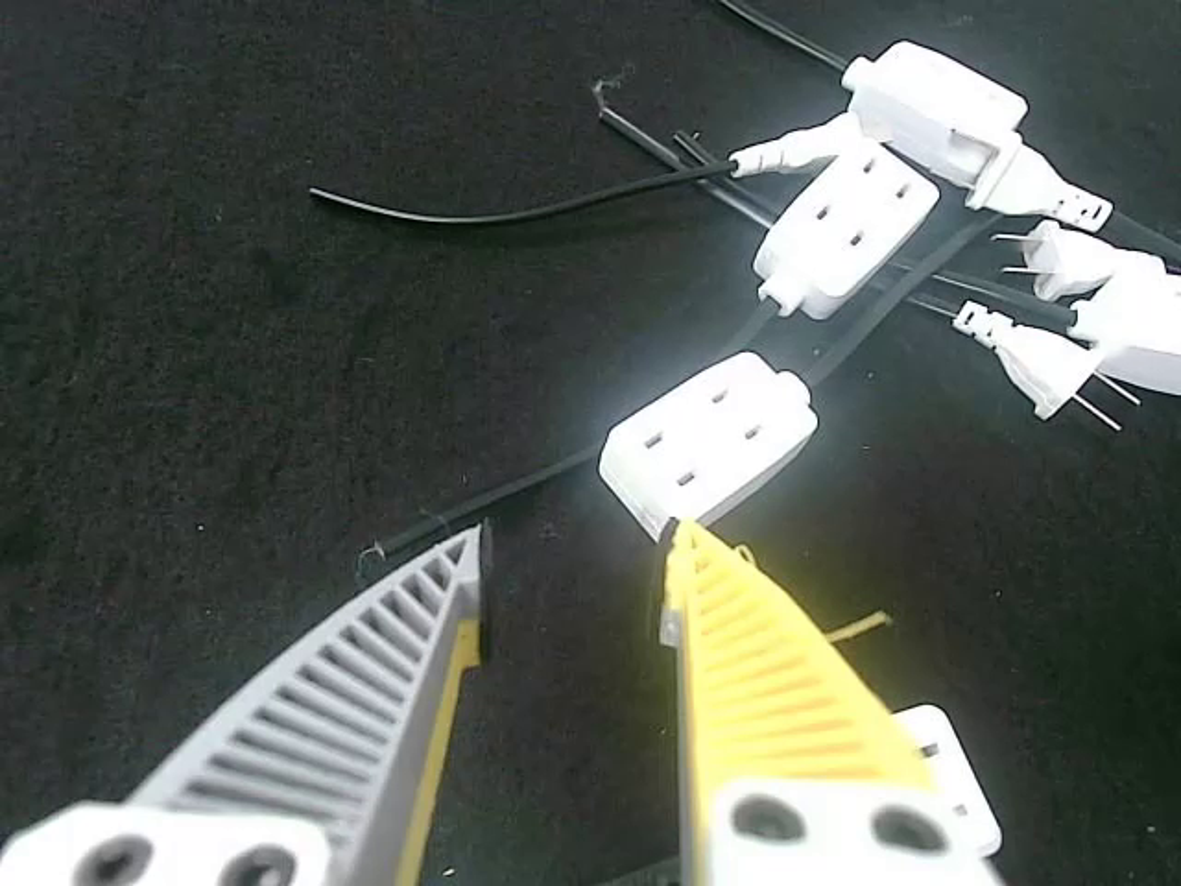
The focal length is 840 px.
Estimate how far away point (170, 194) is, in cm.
24.3
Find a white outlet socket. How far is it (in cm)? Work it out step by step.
Pixel: (711, 438)
Edges: (620, 502), (802, 381)
Span in pixels = sqrt((802 - 620)^2 + (502 - 381)^2) = 219 px
Physical span: about 5.6 cm
Depth = focal length * physical span / span in pixels = 840 * 5.6 / 219 = 21.5 cm
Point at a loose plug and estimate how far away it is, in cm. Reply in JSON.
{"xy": [1034, 359], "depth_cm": 23.5}
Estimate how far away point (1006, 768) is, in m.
0.187
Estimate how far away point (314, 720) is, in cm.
8.7
